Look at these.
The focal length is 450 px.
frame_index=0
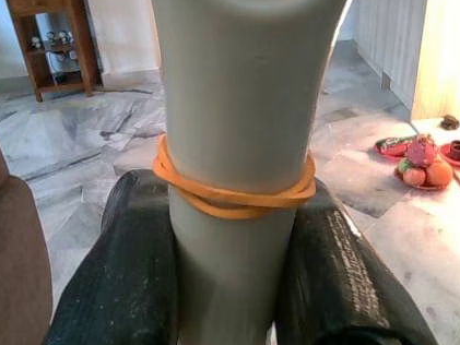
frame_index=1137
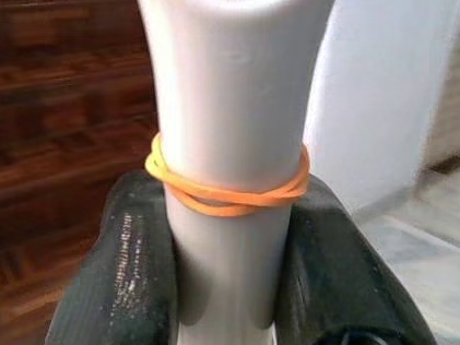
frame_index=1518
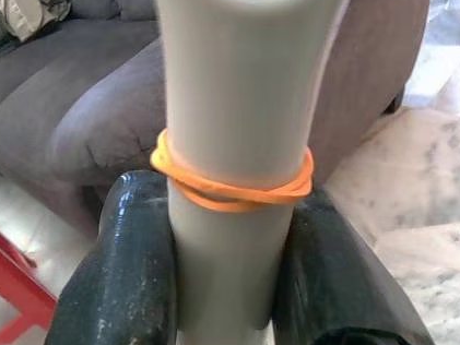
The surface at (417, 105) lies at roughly 127.8 centimetres from the camera.
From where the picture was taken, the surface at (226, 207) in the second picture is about 6.4 centimetres away.
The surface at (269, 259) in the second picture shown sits 7.4 centimetres from the camera.
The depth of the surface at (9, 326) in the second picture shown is 83.2 centimetres.
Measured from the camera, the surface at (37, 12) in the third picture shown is 129.9 centimetres away.
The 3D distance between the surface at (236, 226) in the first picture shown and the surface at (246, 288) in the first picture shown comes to 1.4 centimetres.
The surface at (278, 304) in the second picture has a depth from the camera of 8.5 centimetres.
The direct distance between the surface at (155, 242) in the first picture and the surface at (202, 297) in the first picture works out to 1.3 centimetres.
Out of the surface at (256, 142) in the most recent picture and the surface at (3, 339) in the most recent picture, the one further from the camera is the surface at (3, 339) in the most recent picture.
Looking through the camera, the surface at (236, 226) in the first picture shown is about 6.5 centimetres away.
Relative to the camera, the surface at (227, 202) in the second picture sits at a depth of 6.3 centimetres.
